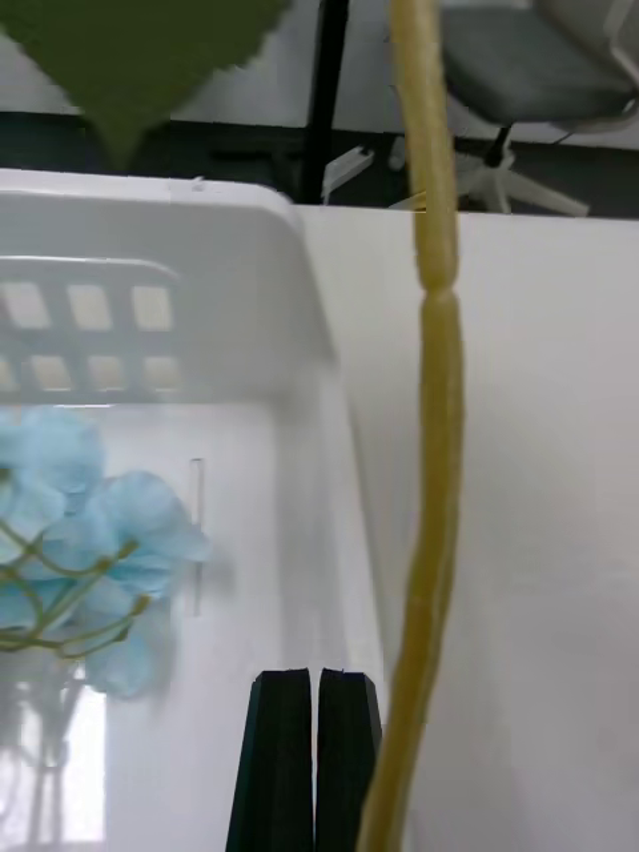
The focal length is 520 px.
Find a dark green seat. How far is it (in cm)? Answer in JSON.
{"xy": [505, 67], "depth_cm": 117.8}
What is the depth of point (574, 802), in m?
0.20
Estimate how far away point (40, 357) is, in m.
0.23
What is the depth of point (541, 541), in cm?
26.6
